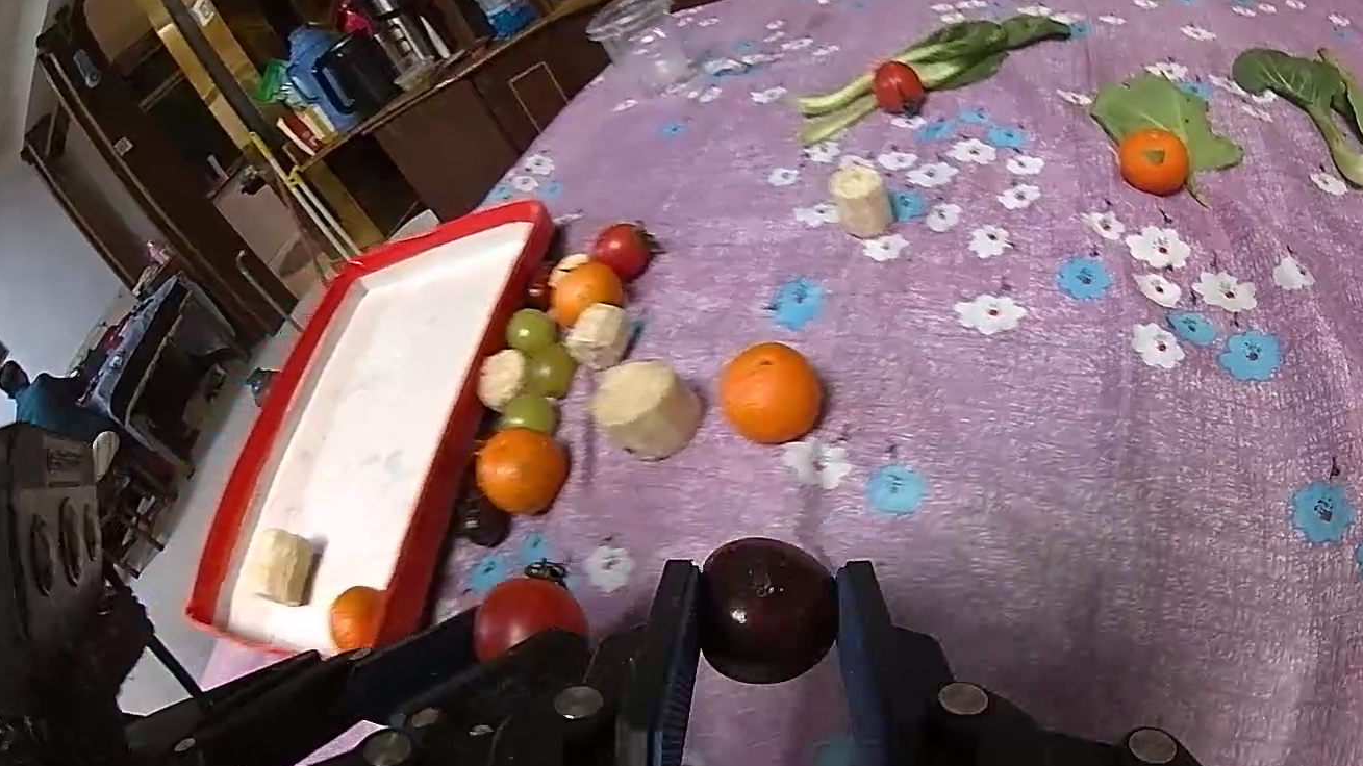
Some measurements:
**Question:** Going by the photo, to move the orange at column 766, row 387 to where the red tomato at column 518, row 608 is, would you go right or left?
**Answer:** left

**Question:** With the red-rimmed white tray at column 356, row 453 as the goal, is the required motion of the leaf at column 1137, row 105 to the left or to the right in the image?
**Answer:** left

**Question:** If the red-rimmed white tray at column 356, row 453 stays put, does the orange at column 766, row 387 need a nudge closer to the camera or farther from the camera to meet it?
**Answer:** farther

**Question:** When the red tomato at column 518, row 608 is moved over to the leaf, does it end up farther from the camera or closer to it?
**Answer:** farther

